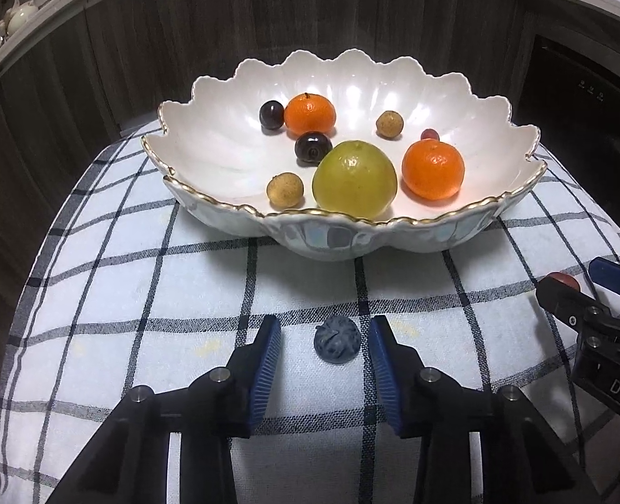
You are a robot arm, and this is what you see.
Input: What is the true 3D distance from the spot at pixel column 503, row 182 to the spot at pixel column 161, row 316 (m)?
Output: 0.220 metres
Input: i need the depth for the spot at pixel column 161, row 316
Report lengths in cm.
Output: 13.8 centimetres
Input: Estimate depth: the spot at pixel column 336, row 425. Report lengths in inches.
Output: 4.0 inches
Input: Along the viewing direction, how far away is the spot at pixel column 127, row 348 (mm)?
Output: 125 millimetres
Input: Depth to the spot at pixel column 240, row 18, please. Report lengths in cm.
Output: 37.6 centimetres
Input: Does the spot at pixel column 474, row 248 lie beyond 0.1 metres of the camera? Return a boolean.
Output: true
